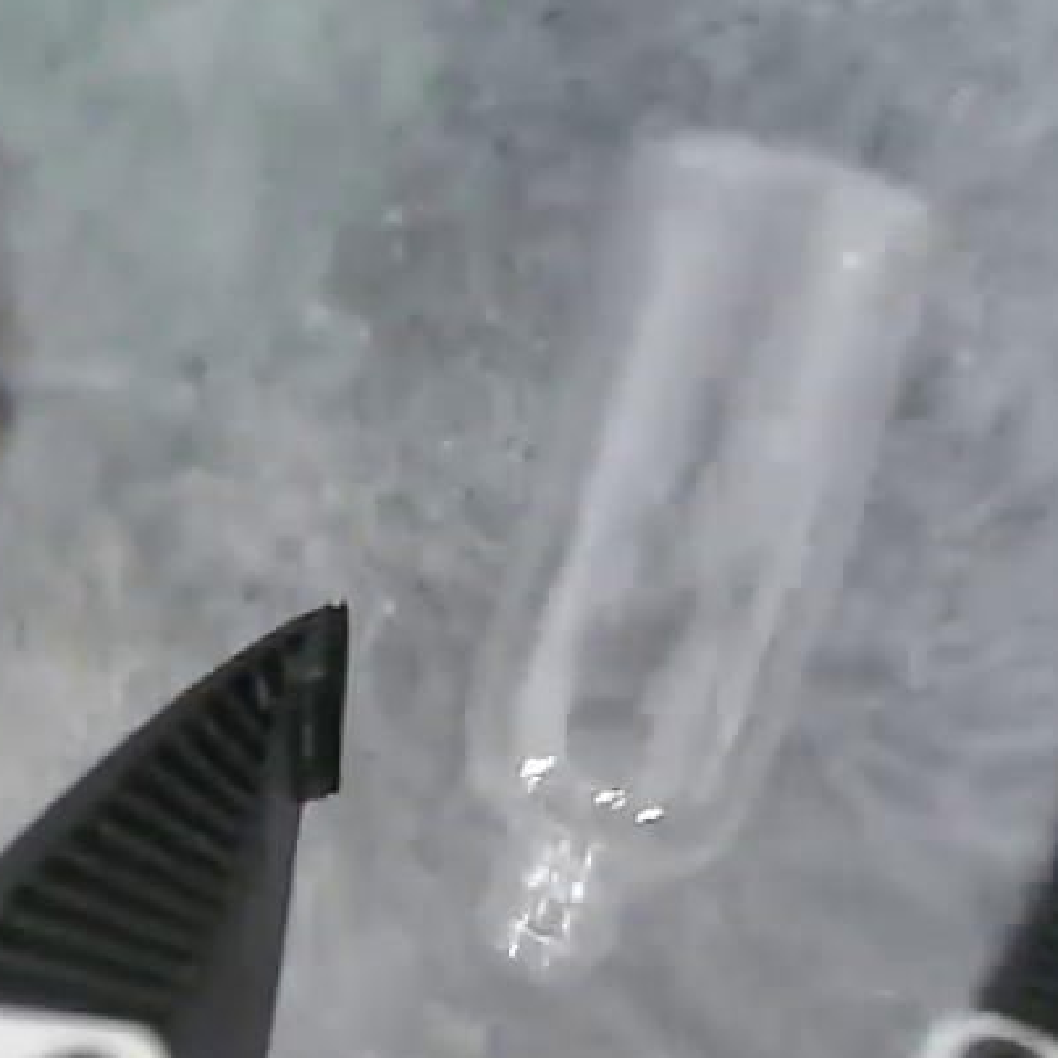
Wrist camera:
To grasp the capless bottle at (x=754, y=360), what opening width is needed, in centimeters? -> About 5 centimeters.
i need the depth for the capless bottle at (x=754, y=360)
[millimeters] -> About 182 millimeters.
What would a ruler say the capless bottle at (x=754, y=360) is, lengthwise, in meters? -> About 0.13 meters.
